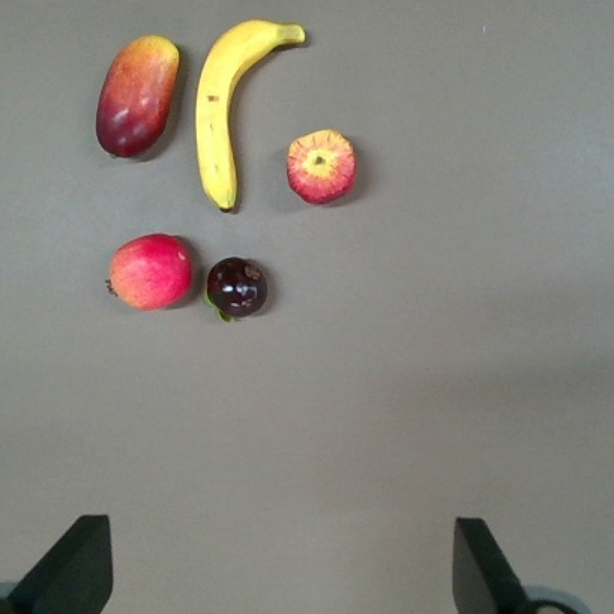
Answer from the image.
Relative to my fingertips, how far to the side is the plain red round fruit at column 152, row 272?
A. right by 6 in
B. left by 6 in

B.

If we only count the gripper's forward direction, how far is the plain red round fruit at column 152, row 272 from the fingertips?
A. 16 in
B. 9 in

A.

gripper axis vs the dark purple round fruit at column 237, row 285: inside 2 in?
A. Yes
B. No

B.

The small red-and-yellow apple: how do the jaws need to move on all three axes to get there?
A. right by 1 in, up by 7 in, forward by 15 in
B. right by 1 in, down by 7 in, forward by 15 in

A.

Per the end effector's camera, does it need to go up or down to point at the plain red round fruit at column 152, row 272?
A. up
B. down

A.

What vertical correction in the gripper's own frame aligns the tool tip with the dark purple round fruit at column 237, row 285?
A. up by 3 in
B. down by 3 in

A.

